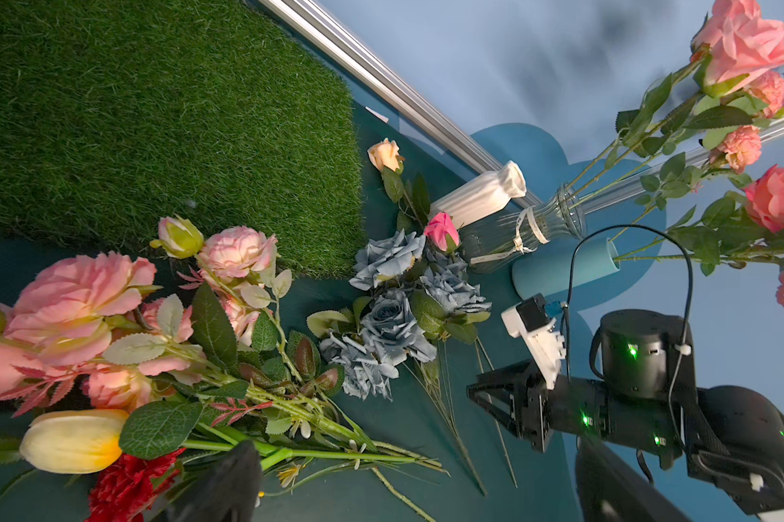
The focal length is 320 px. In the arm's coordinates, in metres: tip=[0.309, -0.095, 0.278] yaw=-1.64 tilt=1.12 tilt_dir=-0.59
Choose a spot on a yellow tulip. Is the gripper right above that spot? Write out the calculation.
Yellow tulip: at (68, 438)
Spot straight below the gripper: (208, 427)
Gap right in the picture ~ -0.073 m
Gap up in the picture ~ -0.003 m
Picture right, in the arm's axes = (cos(yaw), sin(yaw)) = (cos(-1.64), sin(-1.64)) = (-0.069, -0.998)
Picture up, in the arm's axes = (-sin(yaw), cos(yaw)) = (0.998, -0.069)
Move = gap right * picture right + gap up * picture up = -0.073 * (-0.069, -0.998) + (-0.003) * (0.998, -0.069) = (0.002, 0.073) m
New position = tip + move = (0.309, -0.095) + (0.002, 0.073) = (0.311, -0.022) m
Length of the move = sqrt(0.002**2 + 0.073**2) = 0.073 m
Lined up (within 0.02 m)? 0.073 >= 0.02, so no
